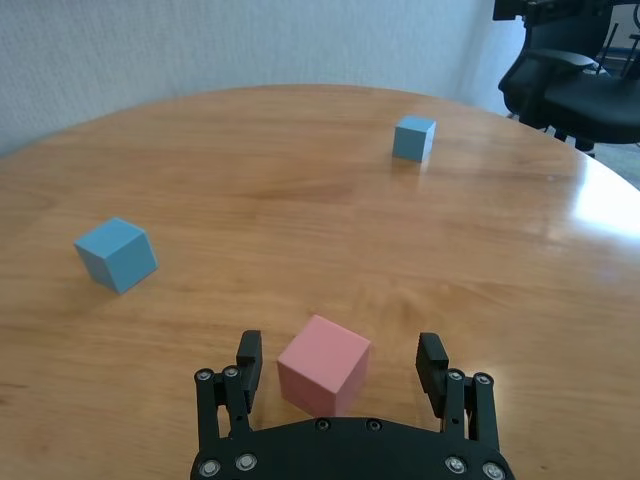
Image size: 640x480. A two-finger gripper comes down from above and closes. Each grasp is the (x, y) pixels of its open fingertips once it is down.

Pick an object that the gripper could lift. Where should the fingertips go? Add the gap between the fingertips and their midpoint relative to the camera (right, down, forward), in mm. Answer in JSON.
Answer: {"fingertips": [[74, 290], [165, 247]], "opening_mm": 58, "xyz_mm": [-122, 15, 247]}

